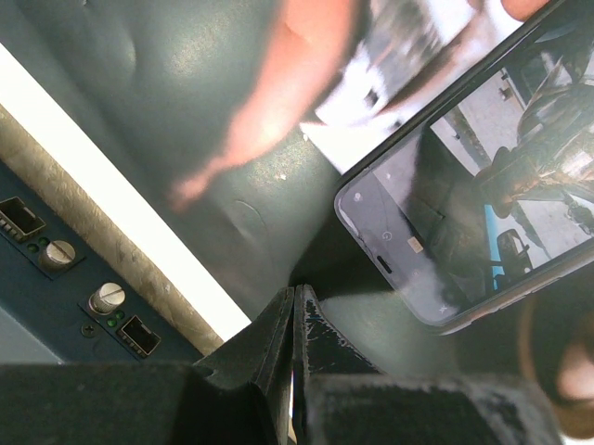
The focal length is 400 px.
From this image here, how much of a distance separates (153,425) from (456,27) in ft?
0.364

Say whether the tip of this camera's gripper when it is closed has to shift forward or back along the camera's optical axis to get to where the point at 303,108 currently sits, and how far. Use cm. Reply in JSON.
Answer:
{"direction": "back", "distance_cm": 2.6}

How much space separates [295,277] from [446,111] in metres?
0.078

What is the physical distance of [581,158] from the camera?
0.333 ft

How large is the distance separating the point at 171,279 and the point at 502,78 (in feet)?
0.457

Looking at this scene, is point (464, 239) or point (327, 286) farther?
point (327, 286)

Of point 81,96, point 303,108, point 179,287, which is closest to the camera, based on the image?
point 303,108

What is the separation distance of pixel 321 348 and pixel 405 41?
8.3 centimetres

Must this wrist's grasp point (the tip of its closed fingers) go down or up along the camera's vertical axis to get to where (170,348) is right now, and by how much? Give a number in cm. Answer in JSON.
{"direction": "down", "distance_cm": 2.7}

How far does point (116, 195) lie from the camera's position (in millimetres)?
157

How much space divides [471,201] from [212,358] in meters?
0.083

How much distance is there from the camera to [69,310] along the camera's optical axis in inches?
5.85

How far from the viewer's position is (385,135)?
11.8 centimetres

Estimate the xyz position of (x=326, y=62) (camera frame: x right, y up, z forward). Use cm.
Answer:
(0.9, 4.6, 11.5)

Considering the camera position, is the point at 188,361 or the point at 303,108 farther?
the point at 188,361

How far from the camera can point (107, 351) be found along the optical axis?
15.0cm

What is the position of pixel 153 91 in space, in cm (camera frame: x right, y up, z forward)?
(-4.7, 4.3, 13.3)

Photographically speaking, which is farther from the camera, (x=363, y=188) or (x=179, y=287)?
(x=179, y=287)

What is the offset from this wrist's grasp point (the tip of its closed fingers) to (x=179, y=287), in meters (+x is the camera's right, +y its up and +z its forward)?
(-0.049, -0.001, 0.020)

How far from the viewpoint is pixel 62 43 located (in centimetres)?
13.5

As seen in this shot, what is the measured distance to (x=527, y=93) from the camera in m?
0.101

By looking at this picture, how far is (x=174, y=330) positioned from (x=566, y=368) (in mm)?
152

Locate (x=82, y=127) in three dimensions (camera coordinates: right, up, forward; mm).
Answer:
(-77, 34, 148)

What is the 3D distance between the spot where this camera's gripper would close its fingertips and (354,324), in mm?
24

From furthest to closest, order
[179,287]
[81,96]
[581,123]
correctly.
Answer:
1. [179,287]
2. [81,96]
3. [581,123]

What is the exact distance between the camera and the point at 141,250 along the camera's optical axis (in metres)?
0.165

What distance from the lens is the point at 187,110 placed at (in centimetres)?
13.3
